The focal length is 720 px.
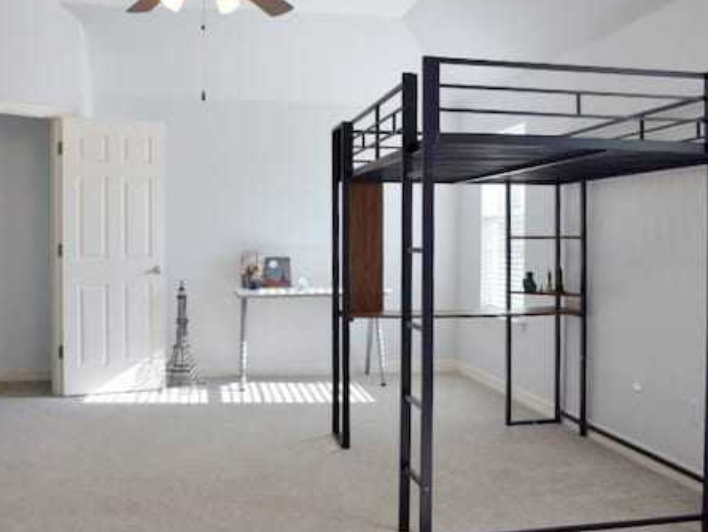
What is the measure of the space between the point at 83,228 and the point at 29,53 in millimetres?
1365

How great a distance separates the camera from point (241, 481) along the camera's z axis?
12.2 ft

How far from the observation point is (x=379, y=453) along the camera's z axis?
424 cm

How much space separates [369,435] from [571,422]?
1.35 m

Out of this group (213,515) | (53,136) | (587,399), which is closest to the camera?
(213,515)

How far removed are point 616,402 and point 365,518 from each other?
6.21ft

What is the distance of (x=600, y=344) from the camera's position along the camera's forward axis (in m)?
4.50

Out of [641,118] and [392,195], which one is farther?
[392,195]

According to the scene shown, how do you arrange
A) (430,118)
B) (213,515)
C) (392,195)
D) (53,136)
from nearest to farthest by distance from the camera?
(430,118)
(213,515)
(53,136)
(392,195)

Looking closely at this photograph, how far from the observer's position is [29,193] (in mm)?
6120

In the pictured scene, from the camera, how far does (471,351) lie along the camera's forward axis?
6.52 m

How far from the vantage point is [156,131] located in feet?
18.8

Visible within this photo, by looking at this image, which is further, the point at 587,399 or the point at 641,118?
the point at 587,399

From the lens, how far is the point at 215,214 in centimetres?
639

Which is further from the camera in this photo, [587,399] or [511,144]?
[587,399]

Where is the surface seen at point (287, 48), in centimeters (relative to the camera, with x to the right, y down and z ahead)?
(-56, -183, 599)

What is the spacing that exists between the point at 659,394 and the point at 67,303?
4.22 meters

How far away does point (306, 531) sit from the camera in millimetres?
3131

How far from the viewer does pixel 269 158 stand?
6477 mm

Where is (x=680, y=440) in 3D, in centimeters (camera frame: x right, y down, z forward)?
(171, 91, 383)

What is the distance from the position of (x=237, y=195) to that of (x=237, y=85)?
970 mm

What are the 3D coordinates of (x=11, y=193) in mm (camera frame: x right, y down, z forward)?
(-2939, -622, 6086)

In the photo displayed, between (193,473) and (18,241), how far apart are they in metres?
3.34
